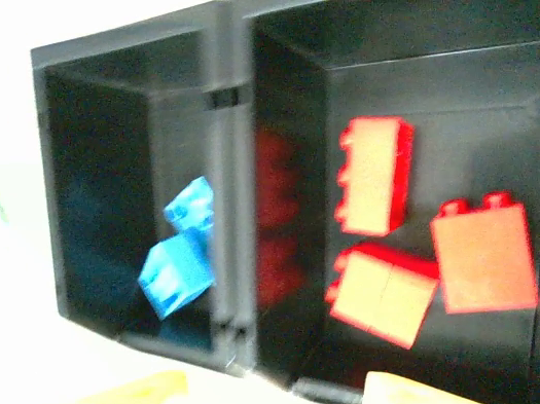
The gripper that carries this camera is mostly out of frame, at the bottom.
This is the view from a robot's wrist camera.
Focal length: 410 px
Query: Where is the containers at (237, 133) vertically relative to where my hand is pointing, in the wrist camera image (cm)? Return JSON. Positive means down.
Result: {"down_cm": -4.3}
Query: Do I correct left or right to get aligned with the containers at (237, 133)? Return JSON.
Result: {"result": "left"}
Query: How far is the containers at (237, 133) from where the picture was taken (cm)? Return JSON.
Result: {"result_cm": 14.9}
